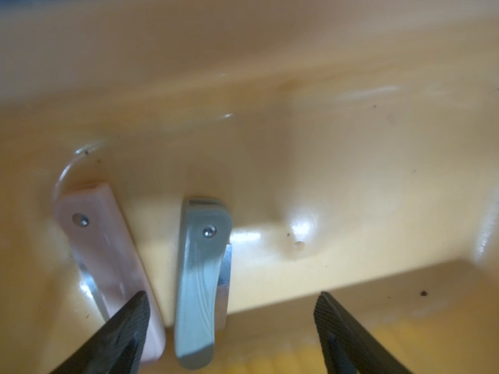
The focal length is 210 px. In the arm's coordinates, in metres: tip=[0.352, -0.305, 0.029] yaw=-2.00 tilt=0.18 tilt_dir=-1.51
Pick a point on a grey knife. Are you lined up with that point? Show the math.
Grey knife: at (199, 281)
Spot straight below the gripper: (226, 288)
Gap right in the picture ≈ -0.012 m
Gap up in the picture ≈ 0.010 m
Picture right, in the arm's axes = (cos(yaw), sin(yaw)) = (cos(-2.00), sin(-2.00)) = (-0.416, -0.909)
Picture up, in the arm's axes = (-sin(yaw), cos(yaw)) = (0.909, -0.416)
Move = gap right × picture right + gap up × picture up = -0.012 × (-0.416, -0.909) + 0.010 × (0.909, -0.416) = (0.014, 0.007) m
Goal = tip + move = (0.352, -0.305) + (0.014, 0.007) = (0.366, -0.298) m
Length of the move = √(0.014² + 0.007²) = 0.016 m
Lined up (within 0.02 m)? 0.016 < 0.02, so yes
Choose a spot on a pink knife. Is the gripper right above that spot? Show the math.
Pink knife: at (107, 246)
Spot straight below the gripper: (226, 288)
Gap right in the picture ≈ -0.047 m
Gap up in the picture ≈ 0.031 m
Picture right, in the arm's axes = (cos(yaw), sin(yaw)) = (cos(-2.00), sin(-2.00)) = (-0.416, -0.909)
Picture up, in the arm's axes = (-sin(yaw), cos(yaw)) = (0.909, -0.416)
Move = gap right × picture right + gap up × picture up = -0.047 × (-0.416, -0.909) + 0.031 × (0.909, -0.416) = (0.048, 0.030) m
Goal = tip + move = (0.352, -0.305) + (0.048, 0.030) = (0.400, -0.275) m
Length of the move = √(0.048² + 0.030²) = 0.057 m
Lined up (within 0.02 m)? 0.057 ≥ 0.02, so no
